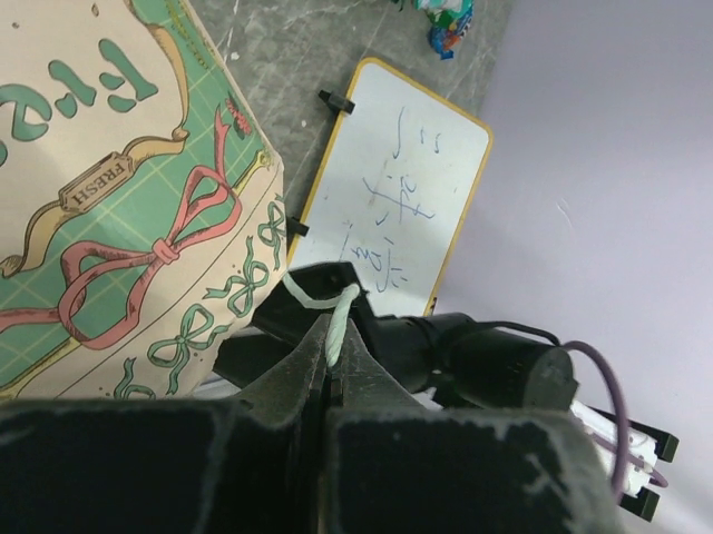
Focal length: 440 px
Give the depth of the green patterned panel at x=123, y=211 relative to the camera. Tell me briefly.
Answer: Roughly 136mm.
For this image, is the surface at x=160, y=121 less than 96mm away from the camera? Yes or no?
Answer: No.
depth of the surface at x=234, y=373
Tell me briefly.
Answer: Depth: 303mm.
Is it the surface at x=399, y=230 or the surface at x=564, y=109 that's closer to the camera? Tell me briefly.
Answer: The surface at x=399, y=230 is the nearer one.
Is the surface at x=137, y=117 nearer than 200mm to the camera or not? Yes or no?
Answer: Yes.
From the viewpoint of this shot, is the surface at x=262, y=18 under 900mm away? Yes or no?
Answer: Yes.
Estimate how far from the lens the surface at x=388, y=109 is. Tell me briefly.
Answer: Depth: 511mm.
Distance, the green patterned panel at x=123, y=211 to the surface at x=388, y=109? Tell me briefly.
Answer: ~427mm
